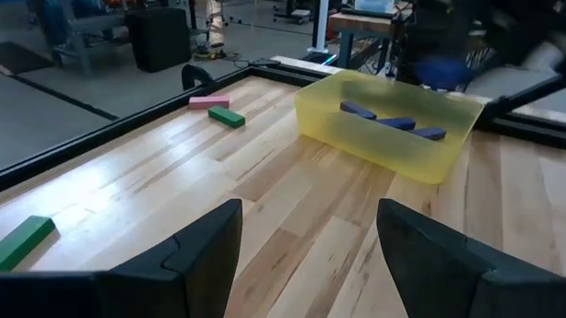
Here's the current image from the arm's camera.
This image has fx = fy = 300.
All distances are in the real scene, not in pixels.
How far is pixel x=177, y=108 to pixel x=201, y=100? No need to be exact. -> about 5 cm
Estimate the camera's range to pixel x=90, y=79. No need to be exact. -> about 311 cm
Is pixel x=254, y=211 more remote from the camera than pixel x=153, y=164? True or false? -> false
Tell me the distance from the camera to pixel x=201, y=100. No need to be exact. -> about 58 cm
